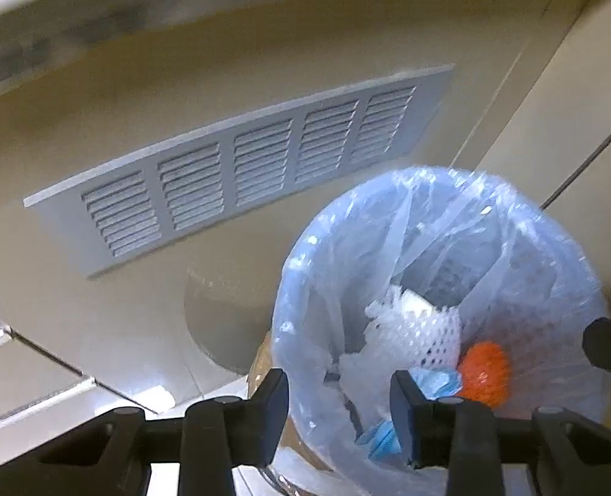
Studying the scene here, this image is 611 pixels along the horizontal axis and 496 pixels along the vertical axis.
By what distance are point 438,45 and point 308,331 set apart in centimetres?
18.9

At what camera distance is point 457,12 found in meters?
0.192

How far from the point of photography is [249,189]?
251mm

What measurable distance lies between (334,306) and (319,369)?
6.5 cm

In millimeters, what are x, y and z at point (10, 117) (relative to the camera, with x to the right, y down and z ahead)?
(-103, -46, 131)

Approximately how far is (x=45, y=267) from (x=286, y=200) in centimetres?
14.7

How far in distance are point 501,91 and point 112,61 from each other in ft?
0.829

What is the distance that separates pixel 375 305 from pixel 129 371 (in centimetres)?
24.0

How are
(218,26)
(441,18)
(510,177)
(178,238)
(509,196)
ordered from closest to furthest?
(218,26) < (441,18) < (178,238) < (509,196) < (510,177)

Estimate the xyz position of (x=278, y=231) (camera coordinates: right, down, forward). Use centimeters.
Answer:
(-1.9, -1.1, 31.3)

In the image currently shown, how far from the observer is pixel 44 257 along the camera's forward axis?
8.11 inches

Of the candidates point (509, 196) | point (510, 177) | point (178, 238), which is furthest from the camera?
point (510, 177)

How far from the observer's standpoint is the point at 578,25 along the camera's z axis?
0.239 metres

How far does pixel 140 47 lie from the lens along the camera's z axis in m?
0.138

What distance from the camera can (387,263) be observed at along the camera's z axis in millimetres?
369

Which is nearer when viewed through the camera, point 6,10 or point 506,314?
point 6,10

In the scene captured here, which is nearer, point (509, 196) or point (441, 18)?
point (441, 18)

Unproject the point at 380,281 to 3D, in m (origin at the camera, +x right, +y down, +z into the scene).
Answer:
(0.064, 0.028, 0.384)

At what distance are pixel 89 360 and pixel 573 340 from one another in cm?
38.6

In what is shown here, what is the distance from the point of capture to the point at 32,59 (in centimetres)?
11.6

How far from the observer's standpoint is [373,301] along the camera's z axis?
15.92 inches

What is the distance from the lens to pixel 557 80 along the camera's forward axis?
0.907 ft
